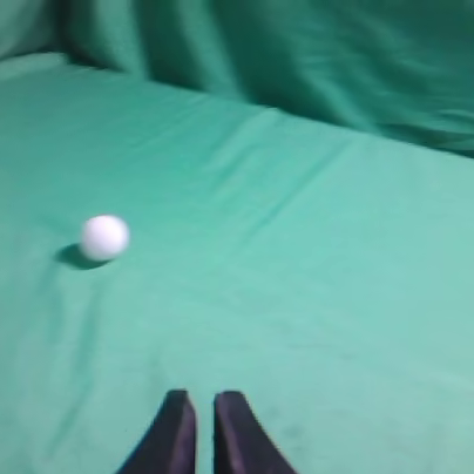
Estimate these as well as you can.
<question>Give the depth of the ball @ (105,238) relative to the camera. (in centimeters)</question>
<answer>It's about 50.0 cm away.</answer>
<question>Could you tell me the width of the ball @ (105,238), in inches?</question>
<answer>Just about 1.7 in.</answer>
